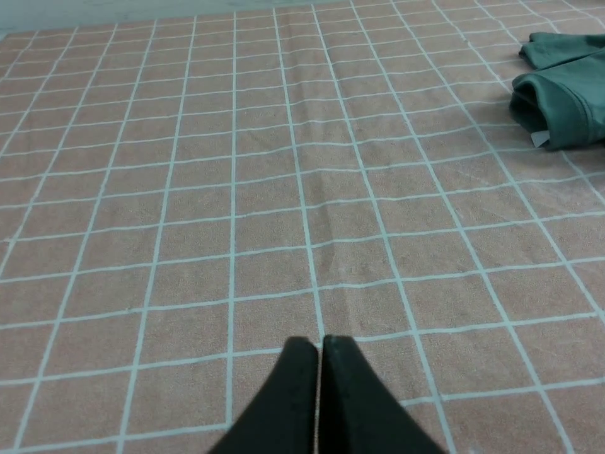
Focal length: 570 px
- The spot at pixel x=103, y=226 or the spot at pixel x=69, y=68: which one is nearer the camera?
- the spot at pixel x=103, y=226
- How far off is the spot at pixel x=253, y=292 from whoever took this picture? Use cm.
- about 31.8 cm
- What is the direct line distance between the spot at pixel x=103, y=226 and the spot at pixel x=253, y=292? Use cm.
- about 12.5 cm
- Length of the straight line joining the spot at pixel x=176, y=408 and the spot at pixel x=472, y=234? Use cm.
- about 19.6 cm
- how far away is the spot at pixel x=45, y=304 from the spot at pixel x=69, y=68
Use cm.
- about 35.5 cm
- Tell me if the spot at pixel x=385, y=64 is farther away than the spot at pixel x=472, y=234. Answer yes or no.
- yes
